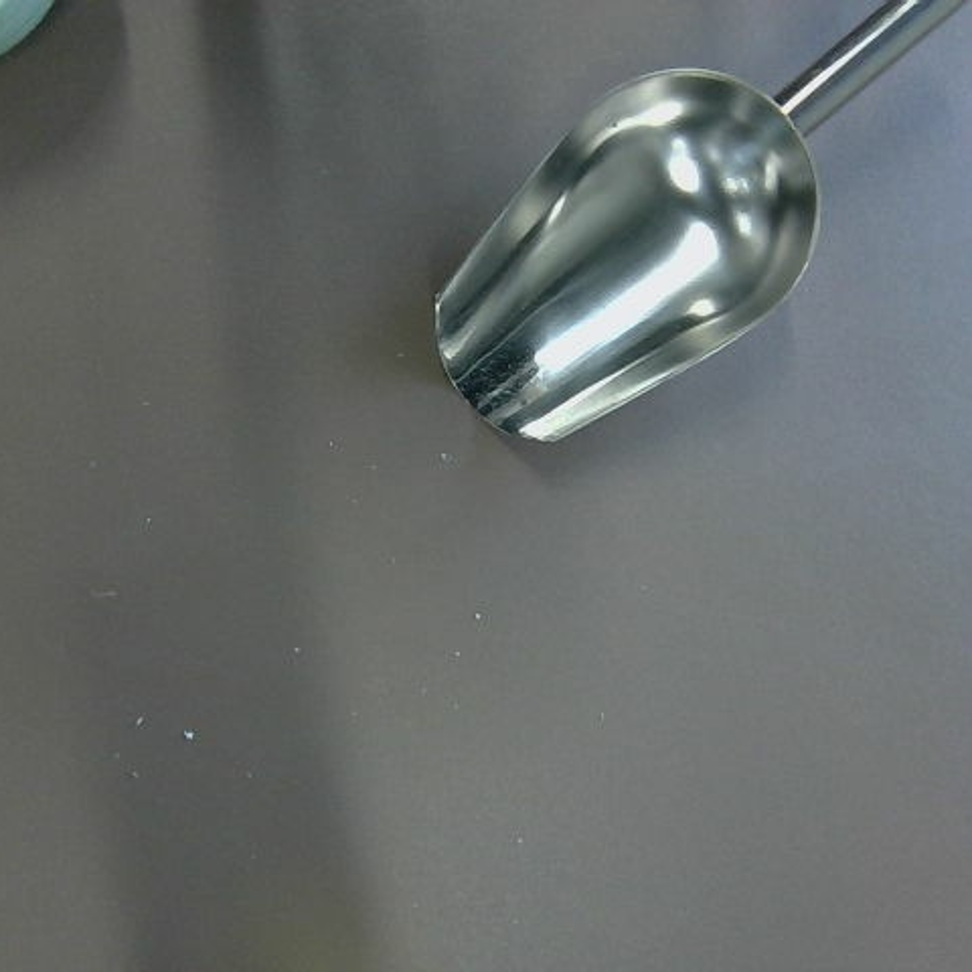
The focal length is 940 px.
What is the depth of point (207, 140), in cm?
36.6
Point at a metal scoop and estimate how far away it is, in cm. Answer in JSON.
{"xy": [663, 227], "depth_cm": 34.3}
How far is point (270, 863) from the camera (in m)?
0.355
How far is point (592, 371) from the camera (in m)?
0.347
